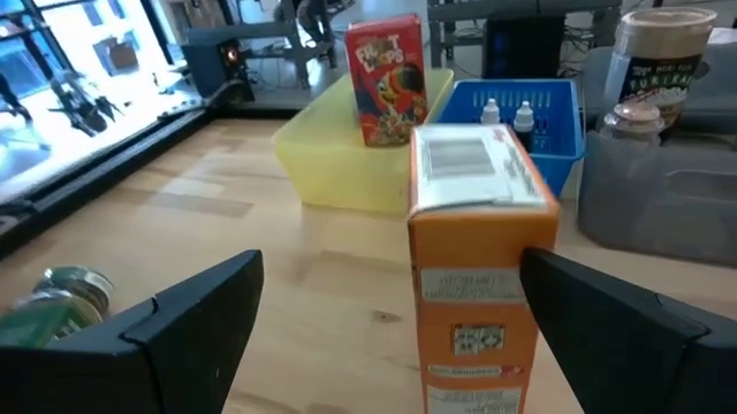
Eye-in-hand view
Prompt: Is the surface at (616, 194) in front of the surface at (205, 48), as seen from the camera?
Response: yes

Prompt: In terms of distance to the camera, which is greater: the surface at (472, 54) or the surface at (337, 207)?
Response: the surface at (472, 54)

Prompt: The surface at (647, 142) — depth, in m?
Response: 0.27 metres

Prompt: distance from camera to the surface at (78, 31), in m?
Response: 3.33 metres

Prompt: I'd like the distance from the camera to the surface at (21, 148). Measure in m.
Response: 2.85 metres

